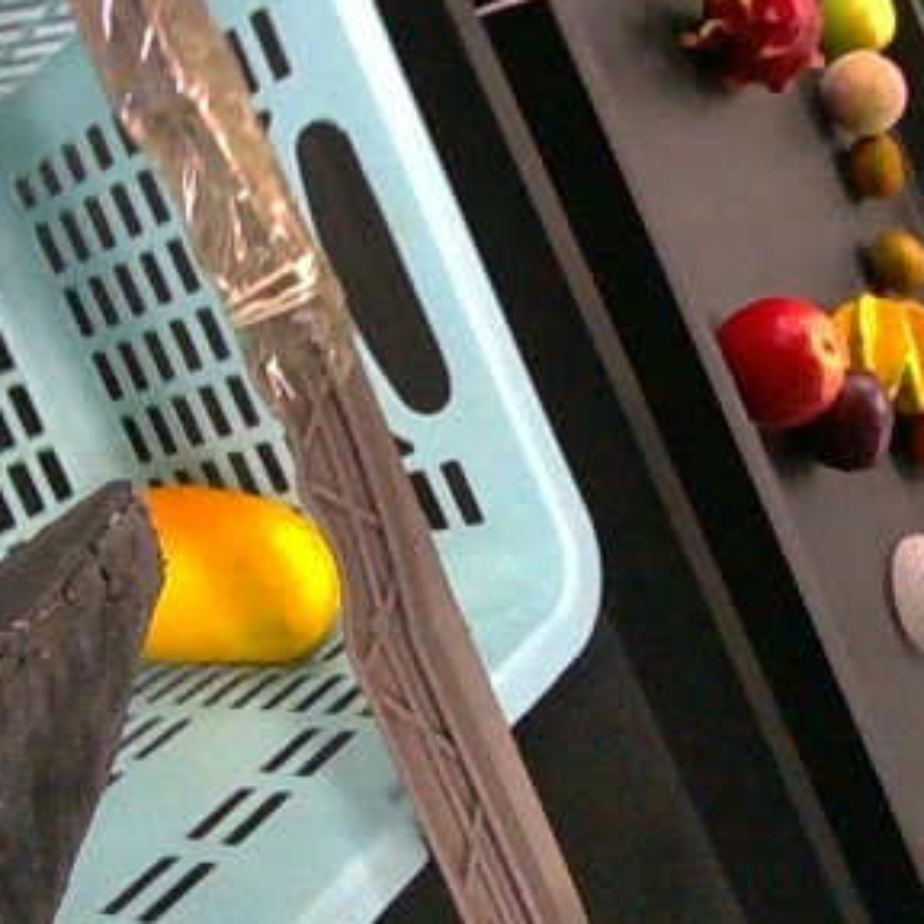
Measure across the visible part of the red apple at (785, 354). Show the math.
Actual size: about 9.7 cm
Opposite edges: (763, 301), (813, 419)
Size in pixels = sqrt((813 - 763)^2 + (419 - 301)^2) = 128 px
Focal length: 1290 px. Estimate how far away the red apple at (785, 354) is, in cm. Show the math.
Distance = focal length * actual size / size in pixels = 1290 * 9.7 / 128 = 97.8 cm
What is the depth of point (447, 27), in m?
0.722
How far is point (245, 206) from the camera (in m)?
0.218
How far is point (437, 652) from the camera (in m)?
0.230
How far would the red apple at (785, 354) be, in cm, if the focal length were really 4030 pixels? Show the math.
Distance = focal length * actual size / size in pixels = 4030 * 9.7 / 128 = 305.4 cm
